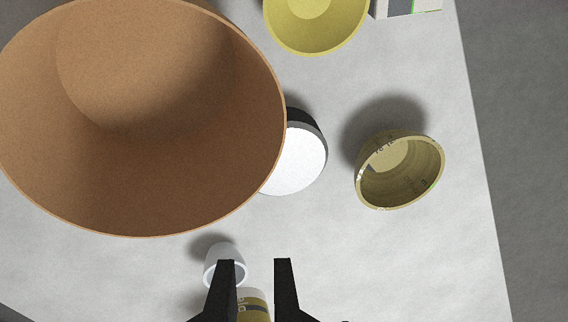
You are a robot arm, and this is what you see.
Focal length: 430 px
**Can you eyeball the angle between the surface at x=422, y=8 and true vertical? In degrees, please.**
Around 89°

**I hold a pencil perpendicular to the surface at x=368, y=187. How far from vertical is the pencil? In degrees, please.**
Around 64°

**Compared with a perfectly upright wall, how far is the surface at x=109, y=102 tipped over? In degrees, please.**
Around 90°

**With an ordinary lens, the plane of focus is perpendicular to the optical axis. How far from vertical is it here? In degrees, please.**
Around 50°

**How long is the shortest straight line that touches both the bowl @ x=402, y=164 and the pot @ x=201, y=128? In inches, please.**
Around 4.8 inches

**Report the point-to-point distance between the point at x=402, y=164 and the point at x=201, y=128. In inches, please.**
Around 8.6 inches

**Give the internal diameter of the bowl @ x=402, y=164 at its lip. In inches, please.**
Around 3.3 inches

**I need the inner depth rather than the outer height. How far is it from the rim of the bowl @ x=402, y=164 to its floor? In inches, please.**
Around 1.5 inches

